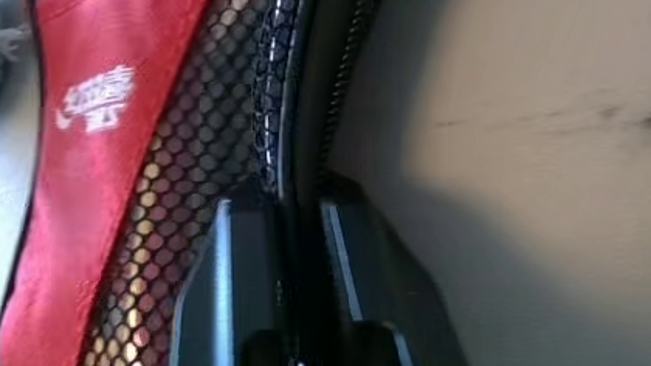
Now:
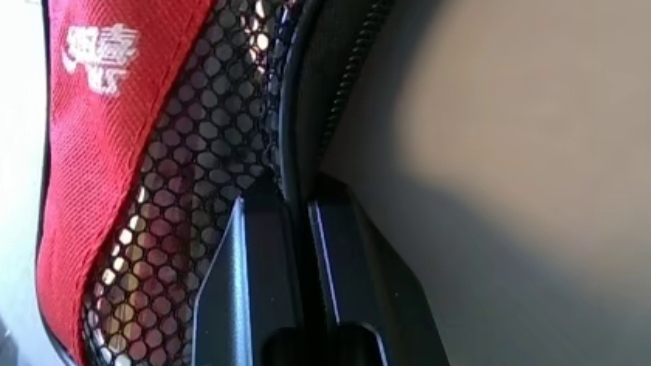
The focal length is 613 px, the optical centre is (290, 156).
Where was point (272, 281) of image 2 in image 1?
on the gripper
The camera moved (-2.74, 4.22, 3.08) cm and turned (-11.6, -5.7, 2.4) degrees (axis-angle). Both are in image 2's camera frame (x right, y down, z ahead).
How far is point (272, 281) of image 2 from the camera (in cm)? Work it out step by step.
Match in image 1: it moves with the camera, so can't triangulate
Depth by eye ≈ 9.7 cm
